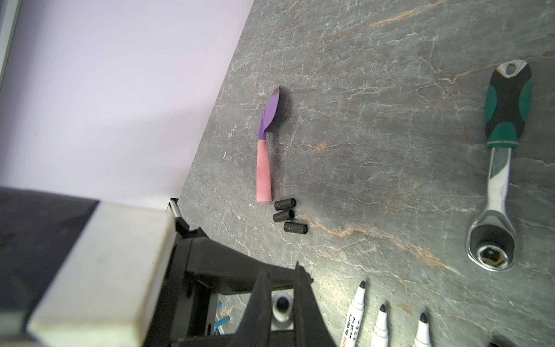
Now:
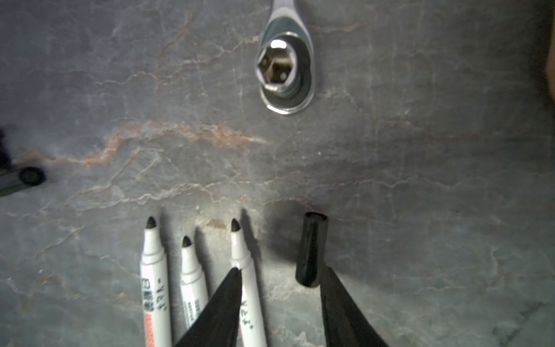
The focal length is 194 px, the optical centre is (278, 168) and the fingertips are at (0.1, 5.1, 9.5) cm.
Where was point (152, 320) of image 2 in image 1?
[347, 342]
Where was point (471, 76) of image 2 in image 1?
out of view
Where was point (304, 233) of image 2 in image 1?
out of view
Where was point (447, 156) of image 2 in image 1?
out of view
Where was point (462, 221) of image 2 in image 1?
out of view
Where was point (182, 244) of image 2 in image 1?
[379, 308]
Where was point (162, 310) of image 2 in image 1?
[354, 341]
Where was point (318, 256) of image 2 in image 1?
out of view
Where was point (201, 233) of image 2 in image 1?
[391, 308]
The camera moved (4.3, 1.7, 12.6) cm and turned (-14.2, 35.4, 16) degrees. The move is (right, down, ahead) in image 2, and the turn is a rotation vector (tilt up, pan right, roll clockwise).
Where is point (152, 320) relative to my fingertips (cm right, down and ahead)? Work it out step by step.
In image 1: (347, 342)
Lens distortion: small
Corrected for the turn = (347, 342) rotated by (14.2, -35.4, -16) degrees = (254, 257)
Disparity in x = 254 - 152 = 102 px
Pixels from centre = 254 - 278 = -24 px
Depth = (focal length · move right - pixels from centre · move ahead) / disparity = (194 · 4.3 - (-24) · 12.6) / 102 = (834.2 - (-302.4)) / 102 = 1136.6 / 102 = 11.1 cm
Right of the camera ≈ -7.2 cm
Down from the camera ≈ 8.1 cm
From the fingertips = (right, down, depth) - fingertips = (-7.2, 8.1, 11.1) - (0.1, 5.1, 9.5) = (-7.3, 3.0, 1.6) cm
If I closed now, would that point be between the fingertips? no
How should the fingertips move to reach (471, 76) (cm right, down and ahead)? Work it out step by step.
In image 1: out of view, so can't triangulate
Depth ≈ 8.9 cm
Right of the camera ≈ 8.9 cm
Down from the camera ≈ -3.9 cm
From the fingertips = (right, down, depth) - fingertips = (8.9, -3.9, 8.9) - (0.1, 5.1, 9.5) = (8.8, -9.0, -0.6) cm
If I closed now, would that point be between the fingertips? no
